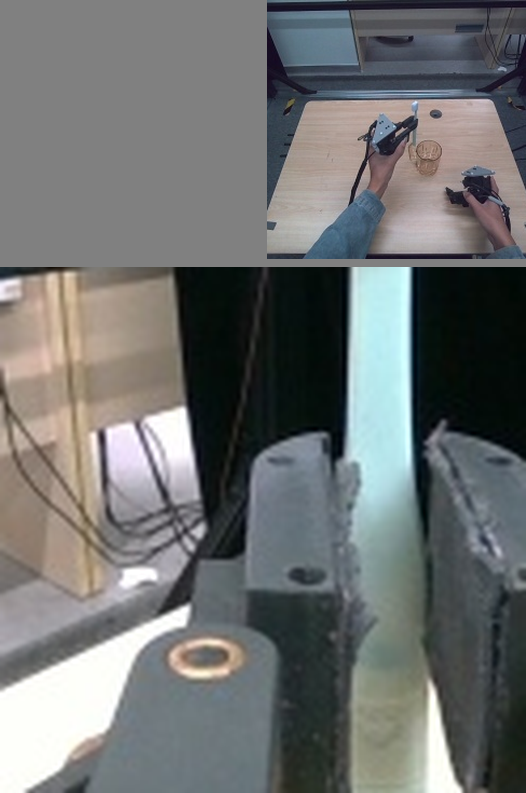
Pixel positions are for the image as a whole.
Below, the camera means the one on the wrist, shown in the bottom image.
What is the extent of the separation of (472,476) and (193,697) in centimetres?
4.2

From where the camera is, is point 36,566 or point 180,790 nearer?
point 180,790

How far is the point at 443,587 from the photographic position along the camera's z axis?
96 millimetres

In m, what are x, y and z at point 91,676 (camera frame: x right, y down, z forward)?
(-0.083, 0.071, 0.459)

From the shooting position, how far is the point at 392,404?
10.5cm

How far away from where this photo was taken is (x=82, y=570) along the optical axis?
1.780 metres

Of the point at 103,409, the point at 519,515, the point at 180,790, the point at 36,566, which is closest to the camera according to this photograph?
the point at 180,790

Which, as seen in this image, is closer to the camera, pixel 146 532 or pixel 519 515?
pixel 519 515

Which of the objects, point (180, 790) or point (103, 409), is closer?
point (180, 790)

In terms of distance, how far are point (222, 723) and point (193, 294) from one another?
136.4cm

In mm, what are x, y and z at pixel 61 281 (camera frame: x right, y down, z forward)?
(-342, -422, 1549)

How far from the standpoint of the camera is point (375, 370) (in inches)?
4.11

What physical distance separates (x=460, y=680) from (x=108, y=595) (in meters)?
1.732

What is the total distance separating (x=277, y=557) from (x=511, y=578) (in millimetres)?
20

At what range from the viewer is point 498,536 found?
0.084 m

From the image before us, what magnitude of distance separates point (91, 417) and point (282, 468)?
1.630 metres

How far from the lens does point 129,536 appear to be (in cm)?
194.1

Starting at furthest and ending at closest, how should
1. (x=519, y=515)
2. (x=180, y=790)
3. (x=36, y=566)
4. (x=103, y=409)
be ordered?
(x=36, y=566) > (x=103, y=409) > (x=519, y=515) > (x=180, y=790)

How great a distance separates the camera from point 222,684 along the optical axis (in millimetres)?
69

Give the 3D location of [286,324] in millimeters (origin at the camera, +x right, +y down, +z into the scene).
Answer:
(35, -303, 1339)

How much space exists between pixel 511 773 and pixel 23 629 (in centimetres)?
167.6

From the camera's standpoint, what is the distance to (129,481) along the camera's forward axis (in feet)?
6.508

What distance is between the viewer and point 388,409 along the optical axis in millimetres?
105
